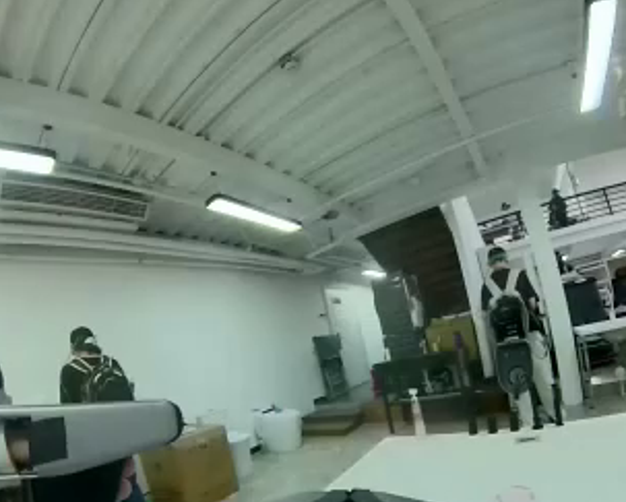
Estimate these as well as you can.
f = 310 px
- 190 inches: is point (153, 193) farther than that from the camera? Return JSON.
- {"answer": false}
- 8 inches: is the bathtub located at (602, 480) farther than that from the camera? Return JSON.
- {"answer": true}
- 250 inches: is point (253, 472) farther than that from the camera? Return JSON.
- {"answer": false}
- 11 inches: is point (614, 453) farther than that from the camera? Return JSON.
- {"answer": true}
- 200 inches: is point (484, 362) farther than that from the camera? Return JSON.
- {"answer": false}
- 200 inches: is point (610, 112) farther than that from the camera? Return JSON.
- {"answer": false}
